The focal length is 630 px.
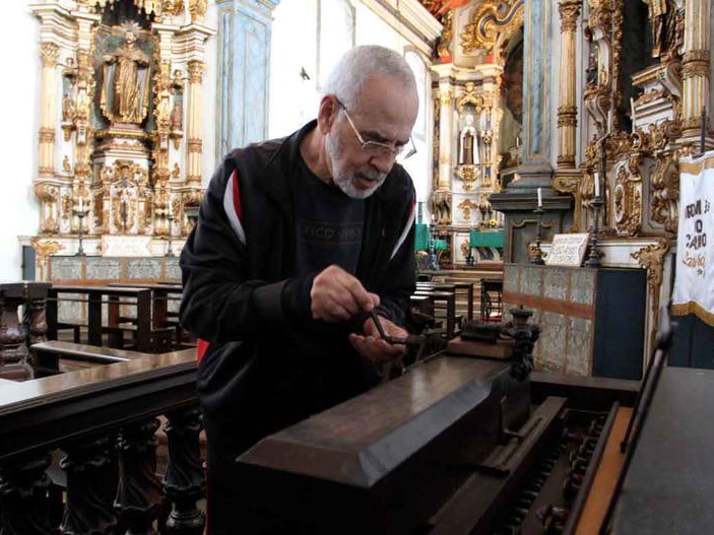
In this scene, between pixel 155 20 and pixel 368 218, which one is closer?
pixel 368 218

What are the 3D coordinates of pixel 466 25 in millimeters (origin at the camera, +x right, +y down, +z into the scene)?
(3145, -6924, 17895)

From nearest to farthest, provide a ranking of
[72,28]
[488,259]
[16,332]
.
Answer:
[16,332], [72,28], [488,259]

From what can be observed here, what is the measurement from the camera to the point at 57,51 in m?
9.33

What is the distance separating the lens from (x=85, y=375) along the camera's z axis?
1.79 m

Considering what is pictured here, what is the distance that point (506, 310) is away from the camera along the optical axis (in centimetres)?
735

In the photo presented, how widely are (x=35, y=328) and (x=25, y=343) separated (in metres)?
0.11

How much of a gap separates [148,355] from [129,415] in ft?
1.40

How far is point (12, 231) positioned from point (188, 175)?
2.79 metres

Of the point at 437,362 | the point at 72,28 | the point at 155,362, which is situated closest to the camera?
the point at 437,362

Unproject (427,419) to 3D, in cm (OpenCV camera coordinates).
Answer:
(10, 22, 92)

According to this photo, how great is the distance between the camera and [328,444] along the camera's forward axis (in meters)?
0.78

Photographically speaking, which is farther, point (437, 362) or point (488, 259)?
point (488, 259)

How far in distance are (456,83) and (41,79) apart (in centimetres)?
1172

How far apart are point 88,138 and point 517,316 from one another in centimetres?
978

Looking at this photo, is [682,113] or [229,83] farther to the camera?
[229,83]

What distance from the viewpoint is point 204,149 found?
1076 cm

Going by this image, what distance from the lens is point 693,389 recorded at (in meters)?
1.38

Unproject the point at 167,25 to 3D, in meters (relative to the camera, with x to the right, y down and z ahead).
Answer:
(-3.11, -3.97, 10.32)

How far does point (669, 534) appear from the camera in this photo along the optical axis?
2.28 ft

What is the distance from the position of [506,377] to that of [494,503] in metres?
0.34

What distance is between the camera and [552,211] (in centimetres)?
852

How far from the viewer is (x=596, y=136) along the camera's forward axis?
777cm
